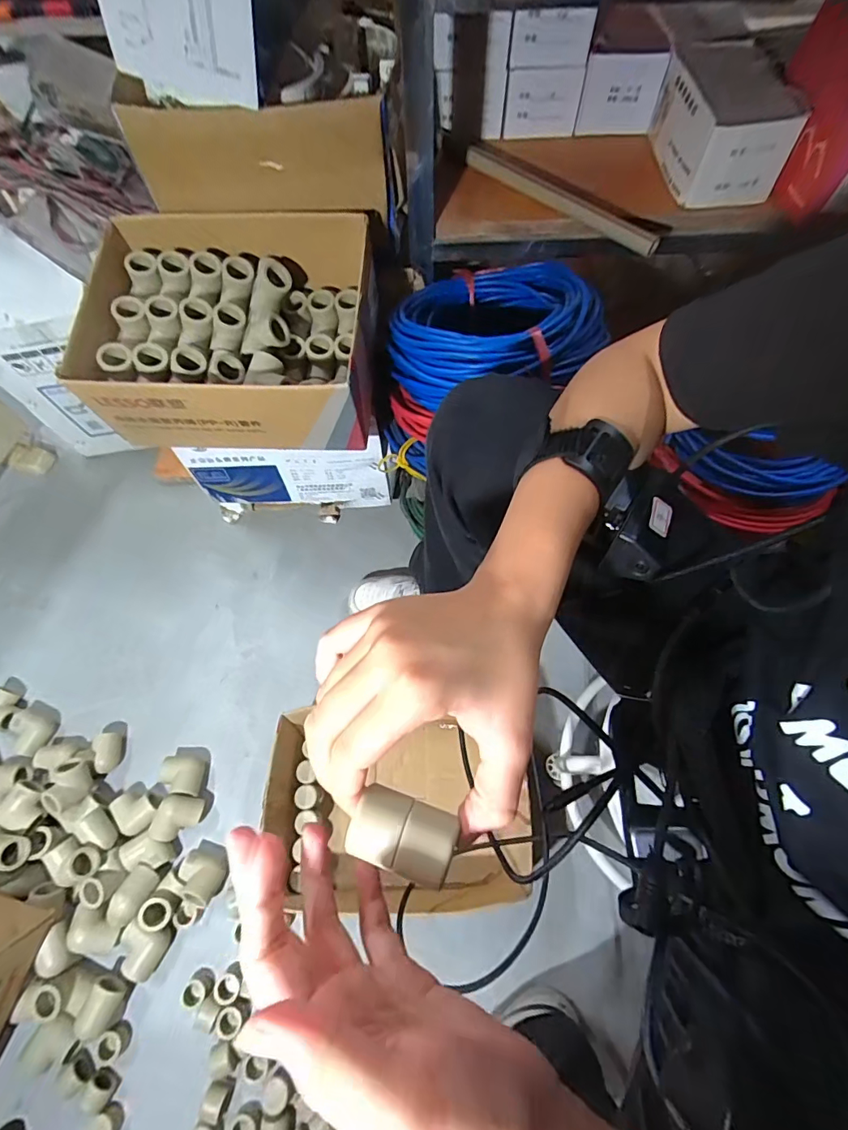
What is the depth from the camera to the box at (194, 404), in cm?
55.6
